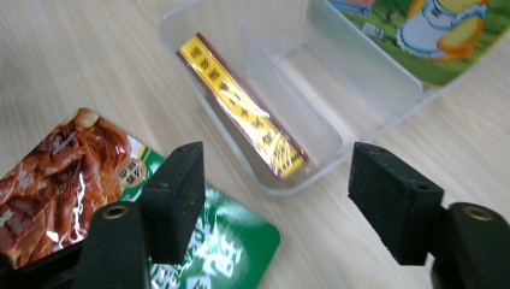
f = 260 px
Prompt: Someone told to hand over the right one of the packet @ [89, 166] and the yellow strip, as seen in this photo, gives the packet @ [89, 166]. Was that wrong?
Response: yes

Prompt: To make the yellow strip's bounding box enclose the packet @ [89, 166] as well, do you extend it on the right or left side?
Response: left

